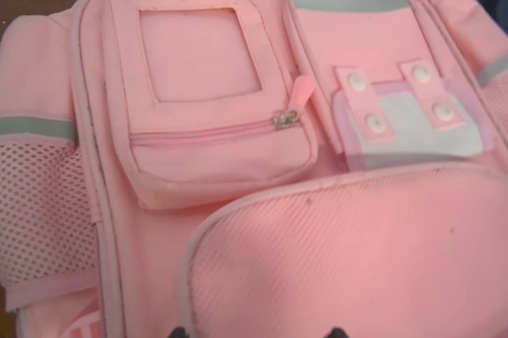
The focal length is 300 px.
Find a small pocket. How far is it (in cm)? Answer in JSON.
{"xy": [207, 145], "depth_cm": 16.6}
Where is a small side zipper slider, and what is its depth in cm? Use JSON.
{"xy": [285, 121], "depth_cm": 18.3}
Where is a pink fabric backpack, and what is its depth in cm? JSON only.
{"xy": [264, 158], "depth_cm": 17.0}
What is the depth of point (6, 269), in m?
0.136
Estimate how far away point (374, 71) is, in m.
0.220
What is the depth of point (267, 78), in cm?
19.4
